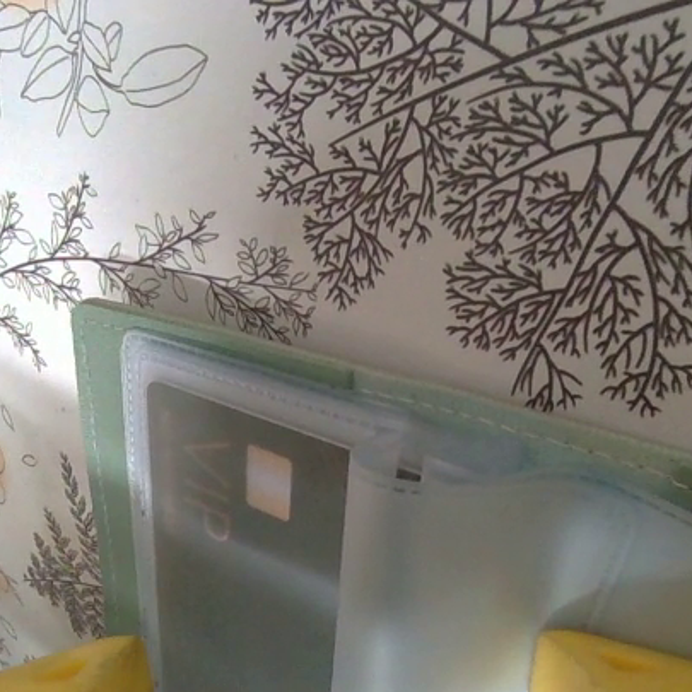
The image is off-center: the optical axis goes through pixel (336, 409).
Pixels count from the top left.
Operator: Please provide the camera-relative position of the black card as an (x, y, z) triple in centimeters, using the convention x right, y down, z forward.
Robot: (-1.4, 1.3, 10.6)
